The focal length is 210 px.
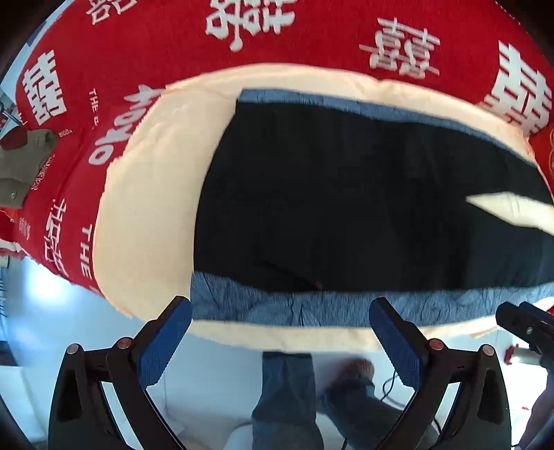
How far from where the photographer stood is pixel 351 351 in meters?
0.20

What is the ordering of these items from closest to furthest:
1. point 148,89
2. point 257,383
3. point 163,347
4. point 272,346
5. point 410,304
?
point 163,347, point 410,304, point 272,346, point 148,89, point 257,383

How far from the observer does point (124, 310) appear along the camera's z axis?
0.25 m

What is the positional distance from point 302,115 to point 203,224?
0.20 meters

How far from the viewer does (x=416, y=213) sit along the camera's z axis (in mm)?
215

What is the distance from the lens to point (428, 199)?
0.22 m

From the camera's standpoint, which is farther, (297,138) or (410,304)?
(297,138)

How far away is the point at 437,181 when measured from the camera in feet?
0.73

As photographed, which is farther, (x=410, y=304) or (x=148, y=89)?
(x=148, y=89)

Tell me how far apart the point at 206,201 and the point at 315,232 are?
0.12 metres

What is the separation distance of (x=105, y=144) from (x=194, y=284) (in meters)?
0.45

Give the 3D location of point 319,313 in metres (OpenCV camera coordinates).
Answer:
(0.040, 0.075, 0.192)

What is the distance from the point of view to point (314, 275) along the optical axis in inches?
7.82

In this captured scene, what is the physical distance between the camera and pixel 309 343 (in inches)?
8.29

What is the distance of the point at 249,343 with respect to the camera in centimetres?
24.1

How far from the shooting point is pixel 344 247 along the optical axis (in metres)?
0.21

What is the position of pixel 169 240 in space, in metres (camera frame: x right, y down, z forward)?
(-0.138, 0.007, 0.249)

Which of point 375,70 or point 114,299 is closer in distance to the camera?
point 114,299

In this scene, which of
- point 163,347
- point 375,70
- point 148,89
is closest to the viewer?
point 163,347

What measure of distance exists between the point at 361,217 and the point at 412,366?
178mm

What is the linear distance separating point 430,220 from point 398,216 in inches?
1.90

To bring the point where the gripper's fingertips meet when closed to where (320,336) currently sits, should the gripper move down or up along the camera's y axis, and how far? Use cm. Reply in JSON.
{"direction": "down", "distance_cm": 7.3}

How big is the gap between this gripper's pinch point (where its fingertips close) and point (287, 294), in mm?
67

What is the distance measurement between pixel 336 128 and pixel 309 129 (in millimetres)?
39

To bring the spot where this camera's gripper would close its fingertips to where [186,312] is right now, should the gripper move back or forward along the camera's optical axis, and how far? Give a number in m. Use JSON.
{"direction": "back", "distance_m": 0.034}

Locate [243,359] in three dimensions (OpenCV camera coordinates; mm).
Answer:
(-110, 396, 596)

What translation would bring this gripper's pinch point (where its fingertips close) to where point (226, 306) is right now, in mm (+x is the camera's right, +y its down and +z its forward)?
(-49, 34, 62)
